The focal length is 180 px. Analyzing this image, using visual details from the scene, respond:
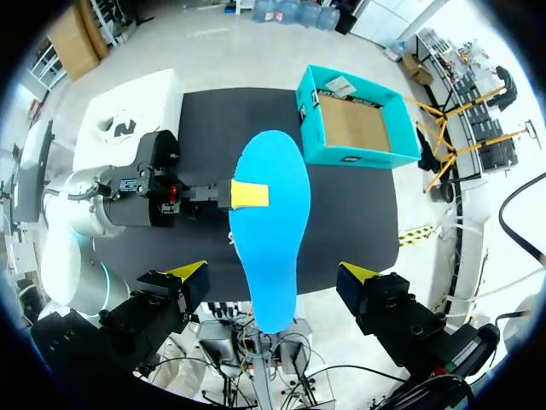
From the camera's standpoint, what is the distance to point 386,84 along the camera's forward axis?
1.67 metres

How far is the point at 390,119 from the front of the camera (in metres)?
0.58

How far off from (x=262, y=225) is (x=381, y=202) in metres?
0.59

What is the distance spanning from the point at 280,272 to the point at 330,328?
164.6 cm

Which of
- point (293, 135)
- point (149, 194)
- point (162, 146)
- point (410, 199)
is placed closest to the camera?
point (149, 194)

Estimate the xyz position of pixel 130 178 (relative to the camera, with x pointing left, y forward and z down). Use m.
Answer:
(0.139, 0.134, -0.021)

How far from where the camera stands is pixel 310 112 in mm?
456

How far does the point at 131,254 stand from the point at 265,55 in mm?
1978

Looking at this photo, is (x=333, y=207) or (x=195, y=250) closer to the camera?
(x=195, y=250)

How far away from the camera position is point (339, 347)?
4.268ft

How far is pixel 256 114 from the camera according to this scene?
1.787ft

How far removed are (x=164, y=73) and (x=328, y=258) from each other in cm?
77.9

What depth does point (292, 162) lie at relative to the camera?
0.20 metres

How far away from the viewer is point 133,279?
0.43 meters

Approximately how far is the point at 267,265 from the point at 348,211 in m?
0.46

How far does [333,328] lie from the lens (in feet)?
4.29

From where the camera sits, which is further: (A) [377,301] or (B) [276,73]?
(B) [276,73]

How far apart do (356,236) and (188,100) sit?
2.451 feet

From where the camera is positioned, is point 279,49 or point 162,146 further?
point 279,49

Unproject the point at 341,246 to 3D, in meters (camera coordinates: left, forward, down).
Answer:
(-0.225, 0.552, 0.150)

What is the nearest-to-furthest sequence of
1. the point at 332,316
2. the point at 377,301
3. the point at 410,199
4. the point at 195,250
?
the point at 377,301 < the point at 195,250 < the point at 332,316 < the point at 410,199

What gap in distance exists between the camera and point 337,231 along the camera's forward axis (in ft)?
1.82

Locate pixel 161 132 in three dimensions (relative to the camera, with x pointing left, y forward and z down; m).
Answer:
(0.123, 0.161, -0.075)
